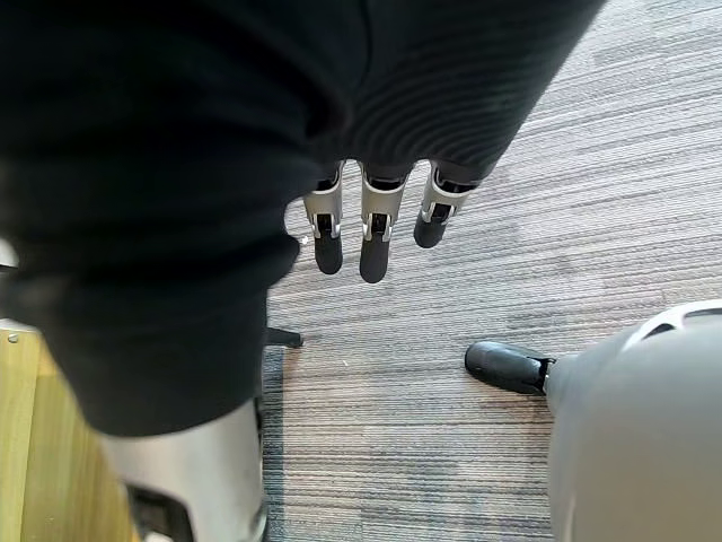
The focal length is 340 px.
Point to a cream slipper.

I can't find the cream slipper in this picture.

Estimate the distance from the camera to the floor at x=508, y=169. Tell me briefly.

Looks like 581 mm.

